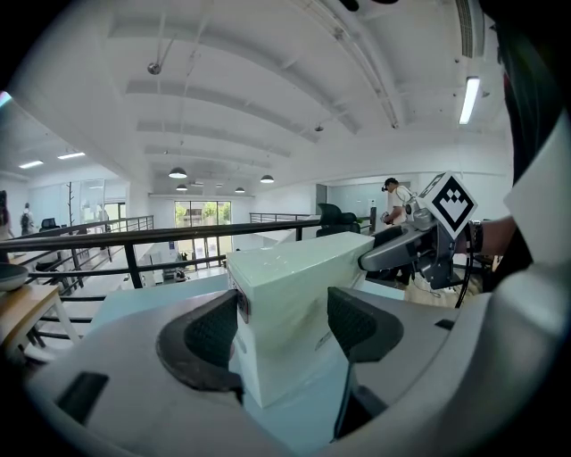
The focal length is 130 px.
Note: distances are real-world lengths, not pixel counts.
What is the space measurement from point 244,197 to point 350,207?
5.163m

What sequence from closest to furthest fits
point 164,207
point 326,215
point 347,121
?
point 326,215, point 347,121, point 164,207

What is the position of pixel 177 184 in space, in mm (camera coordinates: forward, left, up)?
(5145, 4827, 1847)

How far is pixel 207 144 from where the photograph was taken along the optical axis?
3.850 m

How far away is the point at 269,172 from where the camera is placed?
21.310 feet

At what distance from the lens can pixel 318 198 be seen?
211.45 inches

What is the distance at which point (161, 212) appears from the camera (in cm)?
491.6

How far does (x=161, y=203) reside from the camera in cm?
488.1

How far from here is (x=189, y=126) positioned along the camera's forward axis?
2876mm

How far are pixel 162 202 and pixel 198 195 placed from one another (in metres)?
1.754

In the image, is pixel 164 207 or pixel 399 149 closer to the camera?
pixel 399 149

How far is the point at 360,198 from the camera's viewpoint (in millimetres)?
5025

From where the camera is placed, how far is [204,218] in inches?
241.23

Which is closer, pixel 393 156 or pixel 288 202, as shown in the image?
pixel 393 156

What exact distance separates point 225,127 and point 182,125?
49.02 inches

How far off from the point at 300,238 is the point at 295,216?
423.5 centimetres

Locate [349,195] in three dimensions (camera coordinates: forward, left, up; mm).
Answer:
(5370, -2864, 1264)
